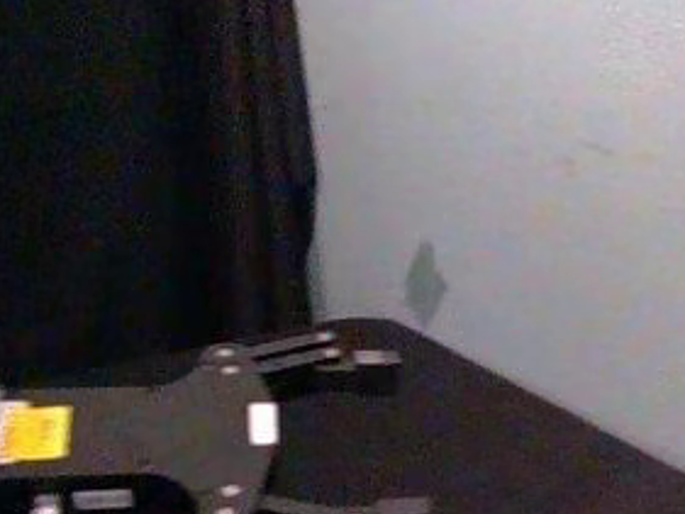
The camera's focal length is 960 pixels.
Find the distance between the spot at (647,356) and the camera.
574 mm
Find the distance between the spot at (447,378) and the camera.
723 mm
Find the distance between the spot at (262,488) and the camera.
319 mm
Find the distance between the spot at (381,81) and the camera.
821 mm
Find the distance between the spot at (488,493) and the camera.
545 mm
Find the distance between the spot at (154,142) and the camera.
982 mm
